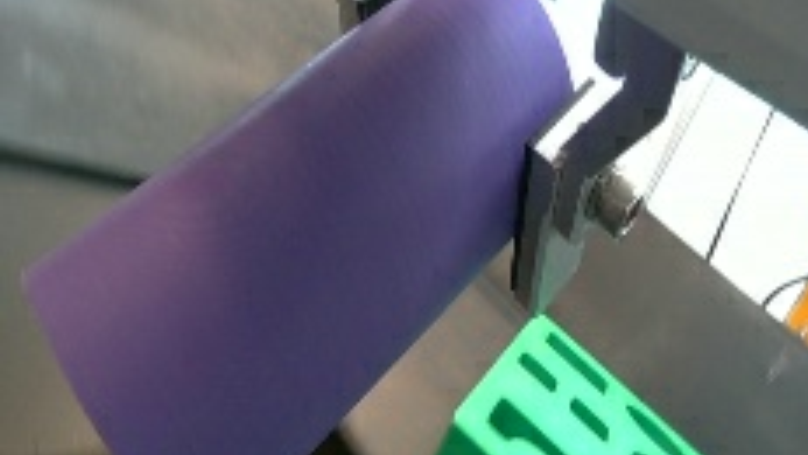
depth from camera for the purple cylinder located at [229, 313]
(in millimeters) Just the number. 90
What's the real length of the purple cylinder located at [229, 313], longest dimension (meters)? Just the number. 0.105
